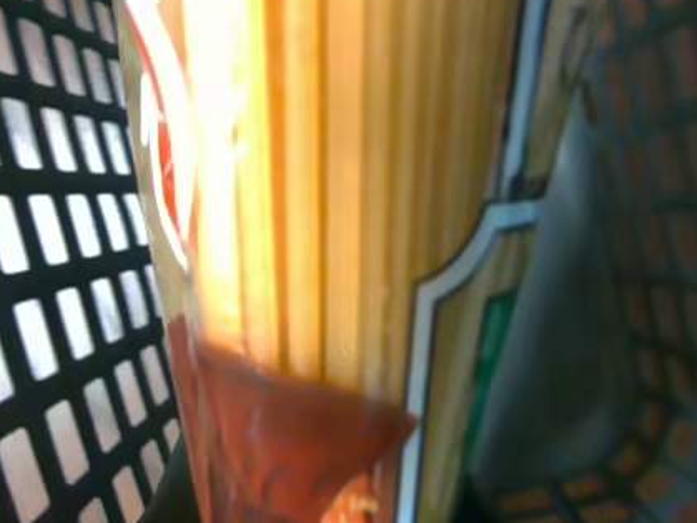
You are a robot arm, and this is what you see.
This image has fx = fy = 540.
Which is nearer to us in this shot, point (115, 323) or point (22, 380)?
Answer:
point (22, 380)
What's the difference between how far point (606, 390) is and how far point (360, 2) is from the camera? No need to be exact.
Answer:
27 centimetres
Nearer to camera: point (25, 165), or point (130, 398)?
Answer:
point (25, 165)
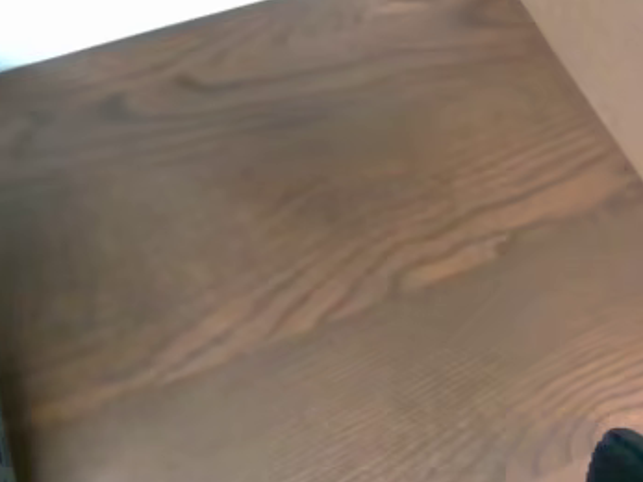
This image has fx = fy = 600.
Which is nearer to us in this shot, point (608, 169) or point (212, 351)?
Answer:
point (212, 351)
What's the difference between how far point (264, 13) is and how far point (136, 412) is from the camera? No need to be exact.
Answer:
18 centimetres
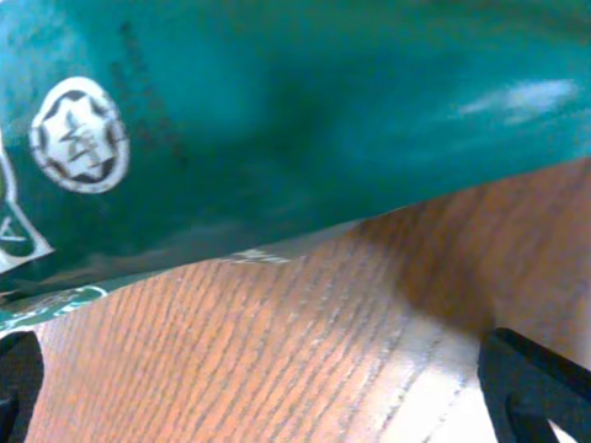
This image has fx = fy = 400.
Which is nearer to us in this shot, point (104, 180) or point (202, 403)?
Answer:
point (104, 180)
